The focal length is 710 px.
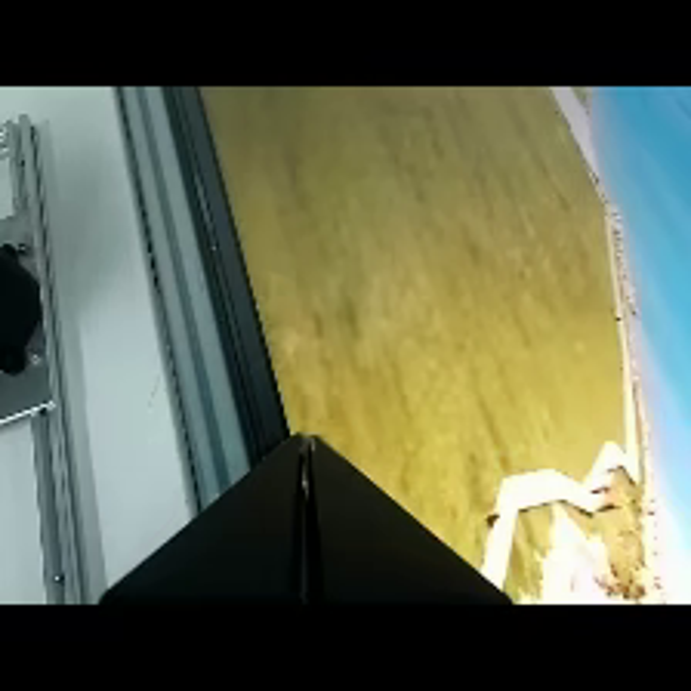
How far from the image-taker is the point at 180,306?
530 mm

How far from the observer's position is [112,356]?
528 mm

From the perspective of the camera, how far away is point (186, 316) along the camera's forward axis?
20.64 inches

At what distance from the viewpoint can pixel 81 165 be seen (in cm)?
62.5

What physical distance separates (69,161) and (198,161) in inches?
5.29

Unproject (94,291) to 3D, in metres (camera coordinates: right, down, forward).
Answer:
(-0.163, -0.072, 0.560)

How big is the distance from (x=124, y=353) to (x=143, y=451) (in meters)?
0.083

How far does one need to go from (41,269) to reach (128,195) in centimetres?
9.4

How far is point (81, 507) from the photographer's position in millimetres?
482

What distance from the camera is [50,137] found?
65.3 cm

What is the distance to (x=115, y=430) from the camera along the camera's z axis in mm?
500

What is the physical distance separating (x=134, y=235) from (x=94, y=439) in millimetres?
174

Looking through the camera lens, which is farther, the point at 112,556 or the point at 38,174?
the point at 38,174

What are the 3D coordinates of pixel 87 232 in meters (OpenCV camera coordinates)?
(-0.176, -0.124, 0.588)

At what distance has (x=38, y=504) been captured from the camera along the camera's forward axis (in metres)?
0.493

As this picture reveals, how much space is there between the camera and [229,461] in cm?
45.5

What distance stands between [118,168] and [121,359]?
189mm

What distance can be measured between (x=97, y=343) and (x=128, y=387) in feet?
0.165

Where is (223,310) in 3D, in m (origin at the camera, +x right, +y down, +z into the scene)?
(-0.055, -0.052, 0.510)
